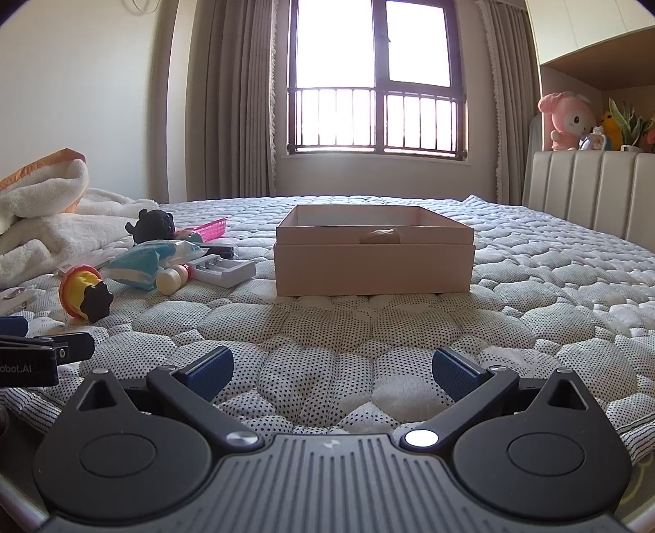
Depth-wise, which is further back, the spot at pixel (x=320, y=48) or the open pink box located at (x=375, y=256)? the spot at pixel (x=320, y=48)
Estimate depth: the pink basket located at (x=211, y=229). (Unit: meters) 0.52 m
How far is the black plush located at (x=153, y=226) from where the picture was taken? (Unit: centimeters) 43 cm
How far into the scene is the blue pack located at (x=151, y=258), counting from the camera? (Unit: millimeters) 302 mm
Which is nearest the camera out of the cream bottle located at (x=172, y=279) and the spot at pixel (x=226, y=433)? the spot at pixel (x=226, y=433)
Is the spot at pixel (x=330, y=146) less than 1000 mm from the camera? no
